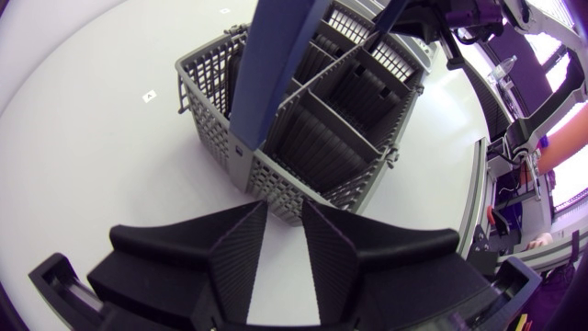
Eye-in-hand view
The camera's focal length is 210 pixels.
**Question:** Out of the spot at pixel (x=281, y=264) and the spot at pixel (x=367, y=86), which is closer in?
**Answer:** The nearer one is the spot at pixel (x=281, y=264).

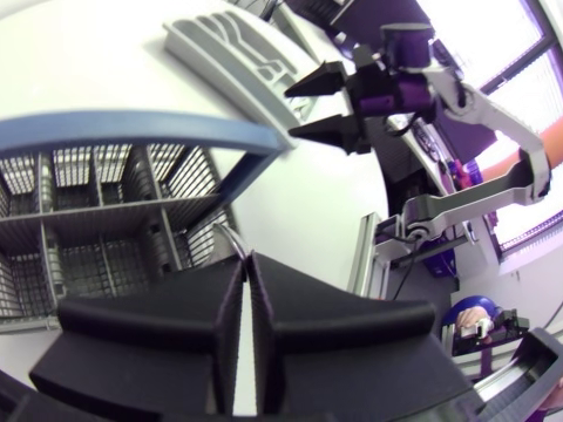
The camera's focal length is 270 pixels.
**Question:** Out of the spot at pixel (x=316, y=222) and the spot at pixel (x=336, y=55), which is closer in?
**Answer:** The nearer one is the spot at pixel (x=316, y=222).

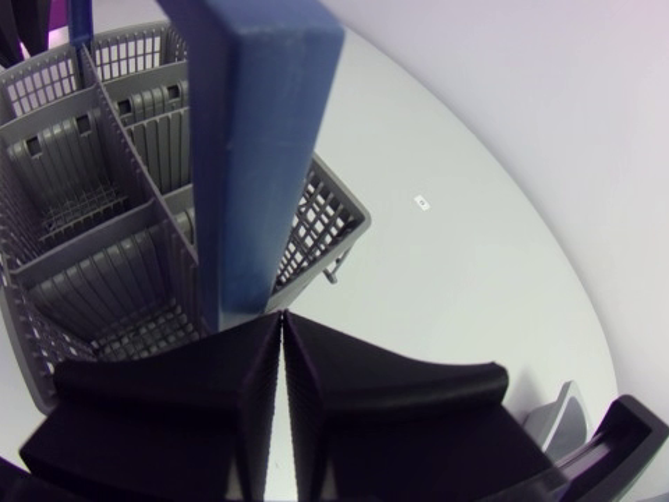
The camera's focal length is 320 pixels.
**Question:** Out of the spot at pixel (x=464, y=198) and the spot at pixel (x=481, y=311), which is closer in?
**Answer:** The nearer one is the spot at pixel (x=481, y=311).

